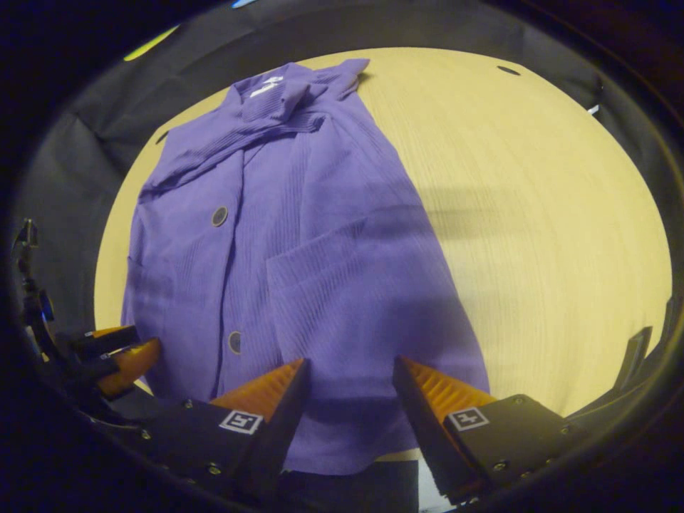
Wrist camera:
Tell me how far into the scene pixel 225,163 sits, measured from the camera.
9 inches
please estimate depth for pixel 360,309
6 inches
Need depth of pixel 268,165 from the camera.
8 inches
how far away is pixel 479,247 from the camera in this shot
5 inches
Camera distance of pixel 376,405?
5 inches
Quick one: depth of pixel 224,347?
6 inches
